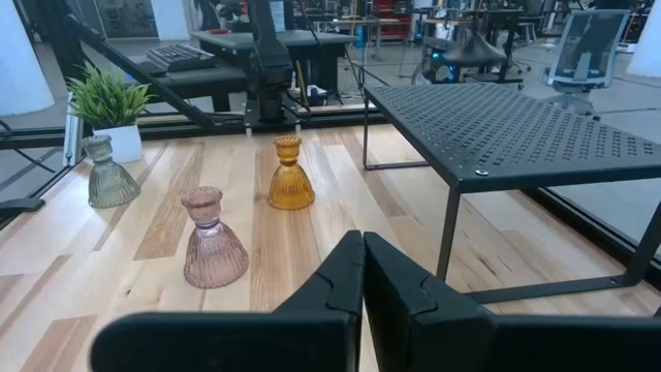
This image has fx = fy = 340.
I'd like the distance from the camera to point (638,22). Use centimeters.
409.2 centimeters
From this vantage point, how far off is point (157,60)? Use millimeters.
1025 millimeters
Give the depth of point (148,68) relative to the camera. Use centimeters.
93.2 centimeters
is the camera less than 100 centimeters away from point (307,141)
Yes
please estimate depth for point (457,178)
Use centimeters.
25.2 centimeters
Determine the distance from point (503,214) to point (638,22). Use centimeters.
546.7 centimeters
